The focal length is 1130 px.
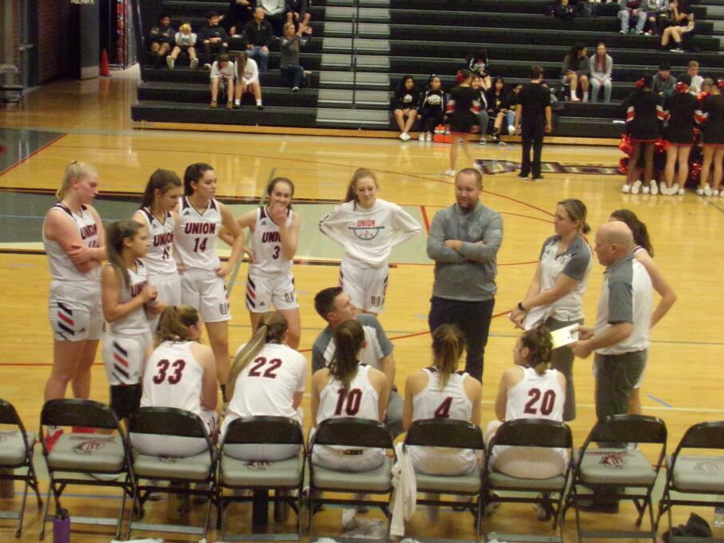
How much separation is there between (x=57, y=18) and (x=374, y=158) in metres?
13.5

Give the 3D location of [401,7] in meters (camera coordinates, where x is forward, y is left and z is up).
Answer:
(24.14, -0.85, 5.62)

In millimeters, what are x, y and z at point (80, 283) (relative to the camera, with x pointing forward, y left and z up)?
(6752, 1684, -74)

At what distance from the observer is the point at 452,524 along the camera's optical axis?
6278mm

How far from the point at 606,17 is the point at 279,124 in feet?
24.2

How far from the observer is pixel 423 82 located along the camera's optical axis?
68.4 feet

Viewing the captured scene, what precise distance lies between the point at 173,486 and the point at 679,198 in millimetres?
11295

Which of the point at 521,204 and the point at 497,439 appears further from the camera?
the point at 521,204

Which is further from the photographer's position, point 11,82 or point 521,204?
point 11,82

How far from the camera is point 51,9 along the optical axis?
2763 centimetres

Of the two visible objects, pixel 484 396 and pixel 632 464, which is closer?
pixel 632 464

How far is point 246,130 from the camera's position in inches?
805

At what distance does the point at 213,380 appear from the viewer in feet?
20.0

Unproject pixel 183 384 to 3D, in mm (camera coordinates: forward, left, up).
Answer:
(5972, 943, -596)

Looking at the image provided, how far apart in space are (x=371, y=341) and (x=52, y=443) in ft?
6.47

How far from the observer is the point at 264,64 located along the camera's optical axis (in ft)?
71.0

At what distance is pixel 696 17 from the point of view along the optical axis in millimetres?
23763

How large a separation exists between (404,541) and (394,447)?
0.48 meters

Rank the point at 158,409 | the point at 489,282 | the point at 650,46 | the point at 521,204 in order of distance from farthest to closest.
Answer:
the point at 650,46, the point at 521,204, the point at 489,282, the point at 158,409

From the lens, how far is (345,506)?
6116 millimetres

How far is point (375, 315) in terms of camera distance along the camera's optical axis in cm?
792

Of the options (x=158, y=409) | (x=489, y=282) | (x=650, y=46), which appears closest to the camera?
(x=158, y=409)

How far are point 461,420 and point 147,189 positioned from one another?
254 centimetres
